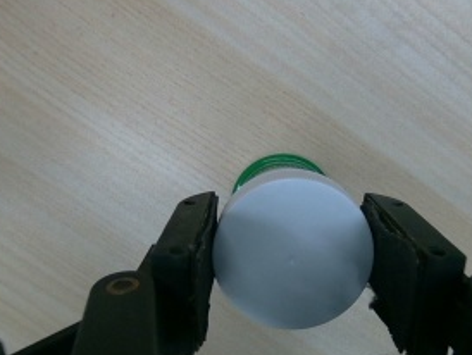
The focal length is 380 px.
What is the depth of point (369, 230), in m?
0.082
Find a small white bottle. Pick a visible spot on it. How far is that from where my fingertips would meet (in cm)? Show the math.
Where the fingertips would meet: at (285, 219), depth ≈ 11.2 cm
Small white bottle: at (291, 254), depth ≈ 8.1 cm
Ahead = object depth - fingertip depth = 8.1 - 11.2 = -3.1 cm
Right of the fingertips ≈ -0.1 cm
Down from the fingertips ≈ 0.6 cm
Straight-line distance = sqrt(ahead^2 + right^2 + down^2) = sqrt((-3.1)^2 + (-0.1)^2 + 0.6^2) = 3.2 cm
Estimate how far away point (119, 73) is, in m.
0.136
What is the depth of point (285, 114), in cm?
13.9
